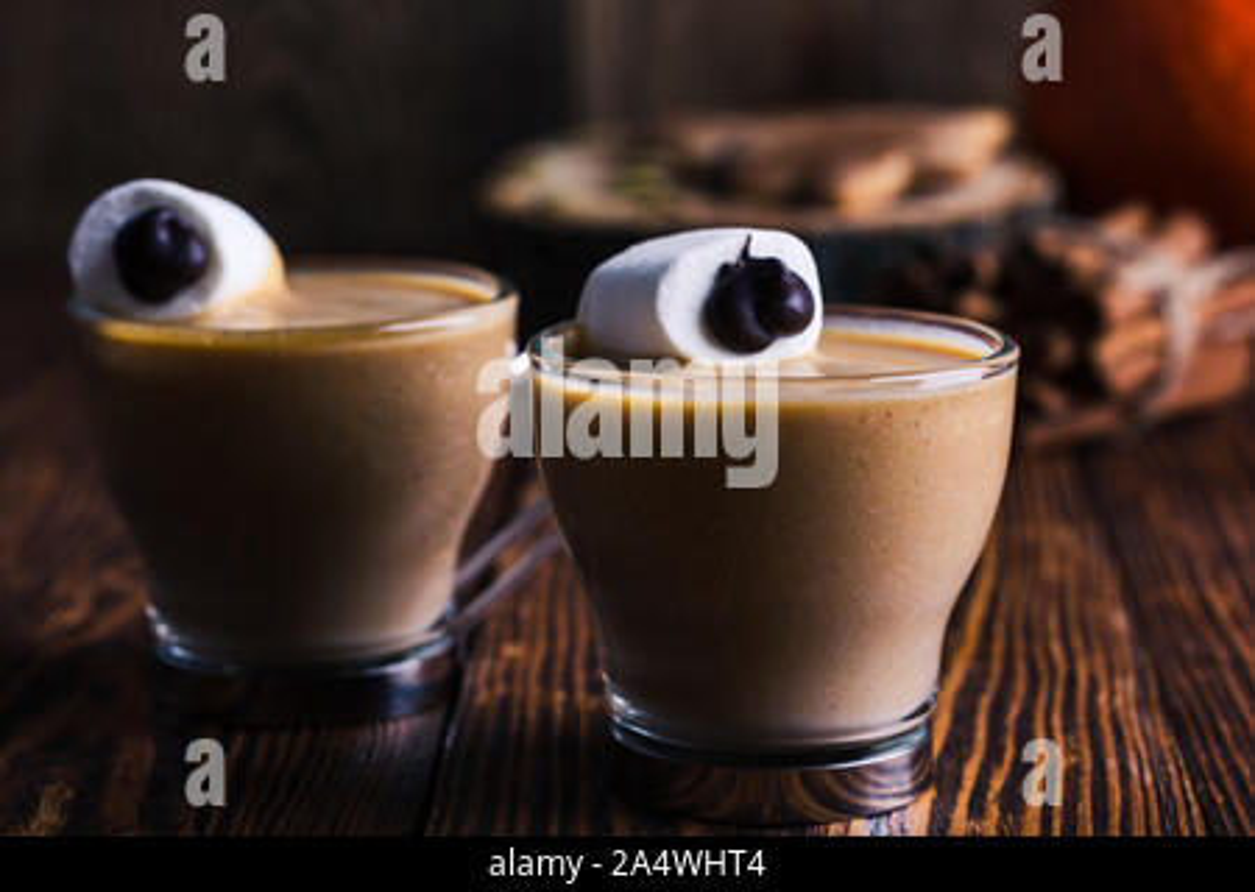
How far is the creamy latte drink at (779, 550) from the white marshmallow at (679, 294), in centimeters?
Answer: Around 4.1 cm
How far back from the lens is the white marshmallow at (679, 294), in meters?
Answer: Around 0.419 m
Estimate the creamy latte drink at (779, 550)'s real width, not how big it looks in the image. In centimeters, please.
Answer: Around 6.4 cm
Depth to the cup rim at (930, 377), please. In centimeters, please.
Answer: Around 40.9 cm
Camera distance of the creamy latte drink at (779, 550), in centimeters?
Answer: Around 41.2 cm
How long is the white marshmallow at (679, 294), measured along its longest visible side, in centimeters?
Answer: Around 3.6 cm
